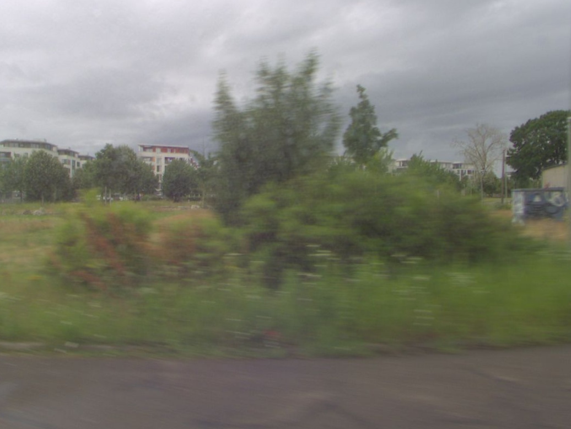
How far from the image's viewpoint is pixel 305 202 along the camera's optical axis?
8.65 m

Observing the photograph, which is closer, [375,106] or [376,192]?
[376,192]

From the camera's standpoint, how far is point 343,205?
8.41 m

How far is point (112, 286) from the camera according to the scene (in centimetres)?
675

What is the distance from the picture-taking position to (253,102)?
34.9 ft

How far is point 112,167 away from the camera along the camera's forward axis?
41.8 meters

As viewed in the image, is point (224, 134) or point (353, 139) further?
point (353, 139)

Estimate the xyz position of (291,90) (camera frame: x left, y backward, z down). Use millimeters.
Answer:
(-90, -9973, -2167)

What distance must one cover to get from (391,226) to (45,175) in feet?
233

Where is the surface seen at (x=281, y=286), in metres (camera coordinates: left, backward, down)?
(0.07, -7.82, 0.98)

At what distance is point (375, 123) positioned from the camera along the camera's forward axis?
96.8 feet

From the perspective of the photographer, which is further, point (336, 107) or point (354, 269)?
point (336, 107)

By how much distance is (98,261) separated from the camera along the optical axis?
6.79m

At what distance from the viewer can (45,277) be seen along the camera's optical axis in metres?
7.45

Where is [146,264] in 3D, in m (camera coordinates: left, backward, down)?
(1.81, -6.91, 0.63)

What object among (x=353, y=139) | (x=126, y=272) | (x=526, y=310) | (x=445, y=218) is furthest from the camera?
(x=353, y=139)

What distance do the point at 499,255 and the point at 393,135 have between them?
70.4ft

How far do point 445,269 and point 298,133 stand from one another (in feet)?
11.5

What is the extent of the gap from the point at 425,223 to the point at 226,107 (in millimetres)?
3923

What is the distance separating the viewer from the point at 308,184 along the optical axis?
28.9 feet

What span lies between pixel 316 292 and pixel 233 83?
190 inches

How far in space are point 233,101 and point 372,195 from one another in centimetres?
306

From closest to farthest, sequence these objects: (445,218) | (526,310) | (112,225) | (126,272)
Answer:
(126,272) → (526,310) → (112,225) → (445,218)
